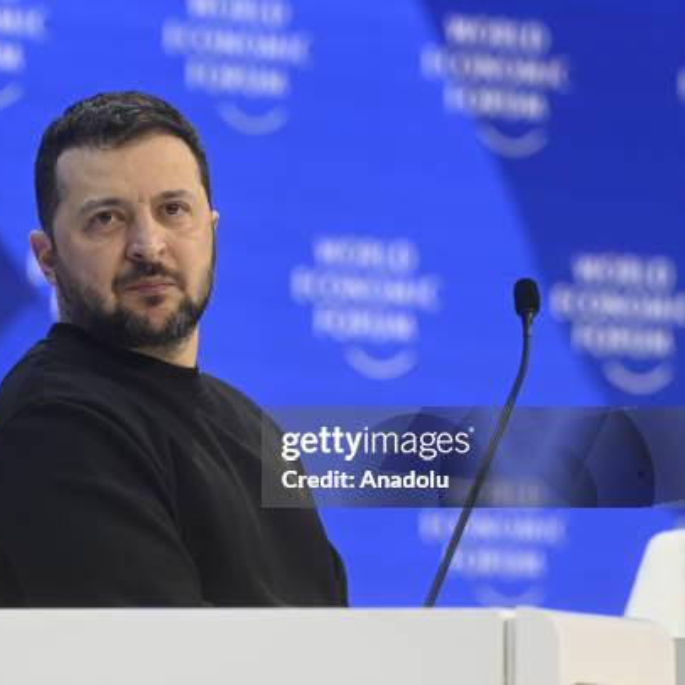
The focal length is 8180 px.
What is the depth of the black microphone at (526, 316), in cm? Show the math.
Edge pixels: (529, 278), (434, 606)
Actual size across the line of sight ≈ 28.1 cm
Size in pixels = √((529 − 434)² + (606 − 278)²) = 341 px
Depth = focal length × actual size / size in pixels = 8180 × 28.1 / 341 = 674.1 cm
